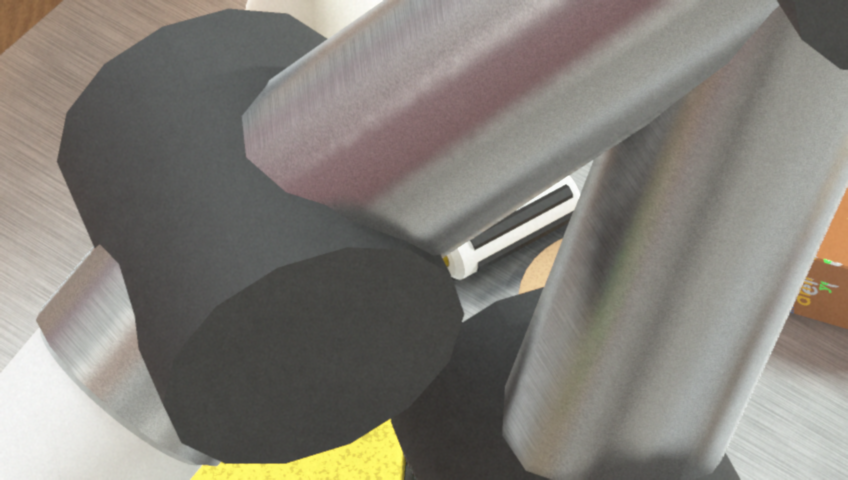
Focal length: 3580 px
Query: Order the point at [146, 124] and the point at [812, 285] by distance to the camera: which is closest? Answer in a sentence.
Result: From the camera's viewpoint, the closer of the point at [146, 124] and the point at [812, 285] is the point at [146, 124].
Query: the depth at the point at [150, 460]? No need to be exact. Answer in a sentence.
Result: The distance from the camera to the point at [150, 460] is 1.2 m.
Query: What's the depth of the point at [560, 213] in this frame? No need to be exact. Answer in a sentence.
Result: The z-distance from the camera to the point at [560, 213] is 1.6 m.
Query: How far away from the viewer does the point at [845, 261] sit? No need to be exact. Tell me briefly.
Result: The scene depth at the point at [845, 261] is 1.6 m.
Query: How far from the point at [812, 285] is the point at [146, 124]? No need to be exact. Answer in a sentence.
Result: The 3D distance between the point at [146, 124] and the point at [812, 285] comes to 0.5 m.
